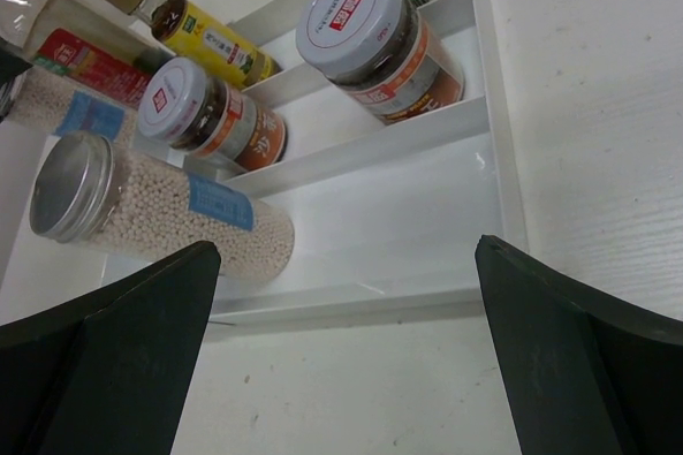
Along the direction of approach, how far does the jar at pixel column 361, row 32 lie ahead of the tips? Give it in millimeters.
117
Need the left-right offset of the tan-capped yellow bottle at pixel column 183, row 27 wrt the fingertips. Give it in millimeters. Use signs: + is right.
-121
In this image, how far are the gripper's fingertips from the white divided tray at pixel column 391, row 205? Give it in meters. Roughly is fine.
0.14
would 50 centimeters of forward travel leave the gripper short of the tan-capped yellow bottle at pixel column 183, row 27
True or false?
false
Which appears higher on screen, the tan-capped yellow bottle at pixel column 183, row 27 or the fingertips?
the tan-capped yellow bottle at pixel column 183, row 27
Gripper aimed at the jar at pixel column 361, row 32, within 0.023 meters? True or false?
true
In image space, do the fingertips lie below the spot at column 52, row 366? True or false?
false
